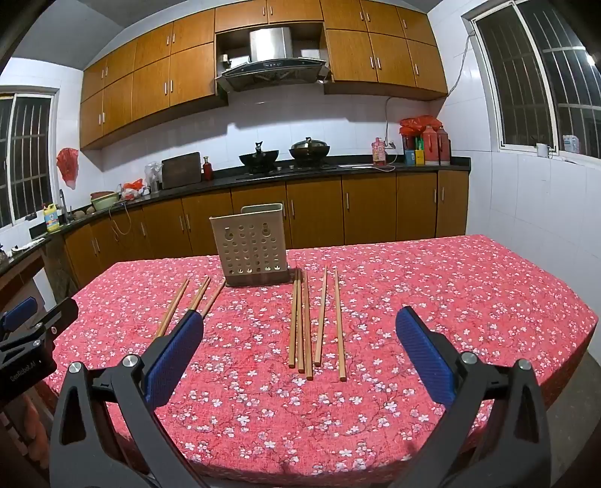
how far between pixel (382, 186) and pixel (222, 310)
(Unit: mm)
1478 mm
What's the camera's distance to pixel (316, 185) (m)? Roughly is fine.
1.53 m
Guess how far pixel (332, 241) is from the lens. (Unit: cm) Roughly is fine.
167 cm
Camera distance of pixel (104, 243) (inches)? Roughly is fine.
54 in
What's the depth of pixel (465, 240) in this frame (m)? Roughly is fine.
0.56 m
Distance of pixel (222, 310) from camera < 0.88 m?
yes
